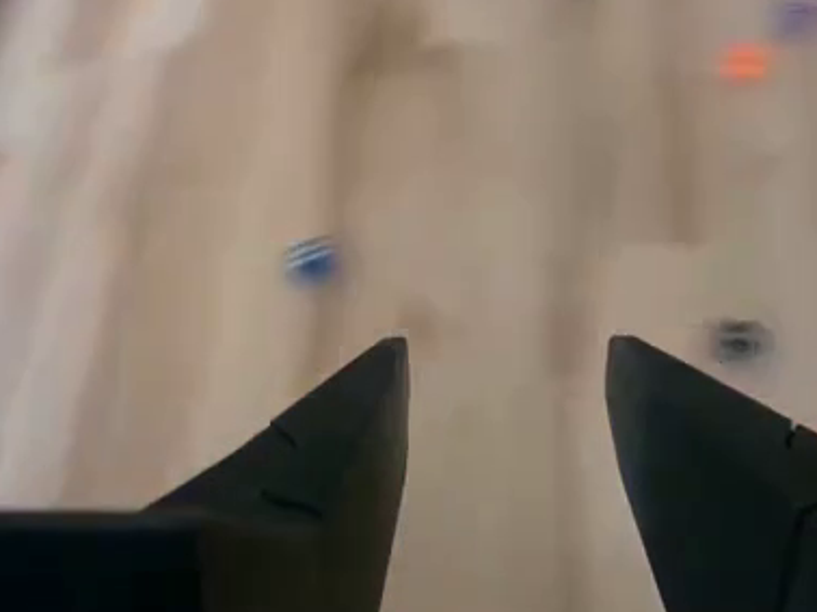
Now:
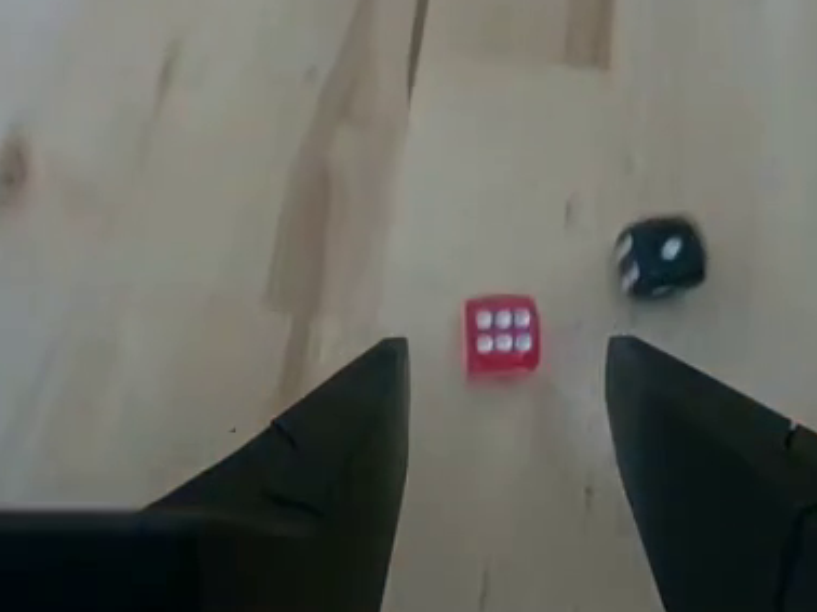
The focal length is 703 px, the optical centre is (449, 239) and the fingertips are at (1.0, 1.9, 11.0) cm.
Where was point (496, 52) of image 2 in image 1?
[640, 239]
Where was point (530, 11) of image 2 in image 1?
[654, 215]
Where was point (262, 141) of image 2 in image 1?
[534, 296]
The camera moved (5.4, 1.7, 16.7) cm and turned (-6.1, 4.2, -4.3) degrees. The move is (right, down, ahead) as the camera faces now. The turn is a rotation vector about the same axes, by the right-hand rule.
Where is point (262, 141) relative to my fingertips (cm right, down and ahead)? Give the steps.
In image 1: (534, 296)
Lens distortion: small
Corrected for the turn = (534, 296) rotated by (6.1, -4.2, 4.3) degrees = (480, 225)
Parallax in x = 480 - 262 = 218 px
Pixels from centre = 480 - 449 = 31 px
Depth = (focal length * move right - pixels from centre * move ahead) / parallax = (703 * 5.4 - 31 * 16.7) / 218 = (3796.2 - 517.7) / 218 = 3278.5 / 218 = 15.0 cm
Right of the camera = (x - centre x) * depth / focal length = (262 - 449) * 15.0 / 703 = -4.0 cm
Down from the camera = (y - centre y) * depth / focal length = (141 - 239) * 15.0 / 703 = -2.1 cm
From the fingertips = (right, down, depth) - fingertips = (-4.0, -2.1, 15.0) - (1.0, 1.9, 11.0) = (-5.0, -4.0, 4.0) cm
If I closed now, would that point be between the fingertips? no
